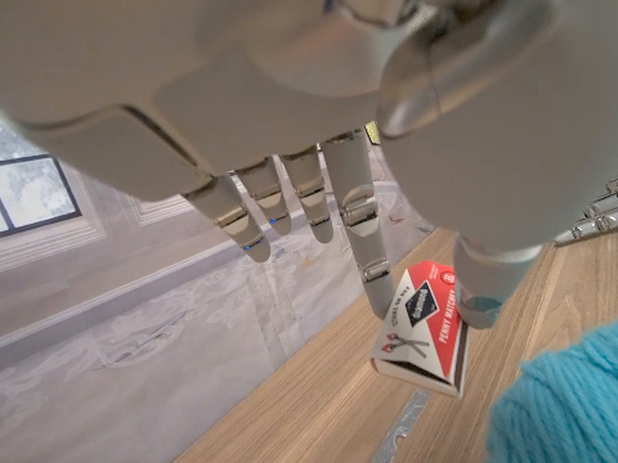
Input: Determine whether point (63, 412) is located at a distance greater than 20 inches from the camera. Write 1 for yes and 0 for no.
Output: 0
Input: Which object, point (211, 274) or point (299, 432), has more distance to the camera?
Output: Point (211, 274).
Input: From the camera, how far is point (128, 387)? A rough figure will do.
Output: About 15 inches.
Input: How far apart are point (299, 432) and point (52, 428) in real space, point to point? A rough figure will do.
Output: About 10 inches.
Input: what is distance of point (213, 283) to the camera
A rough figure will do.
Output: About 17 inches.
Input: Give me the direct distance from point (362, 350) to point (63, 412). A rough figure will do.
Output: About 14 inches.
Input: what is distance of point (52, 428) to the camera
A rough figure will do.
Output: About 13 inches.
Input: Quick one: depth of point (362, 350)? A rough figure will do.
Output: About 16 inches.
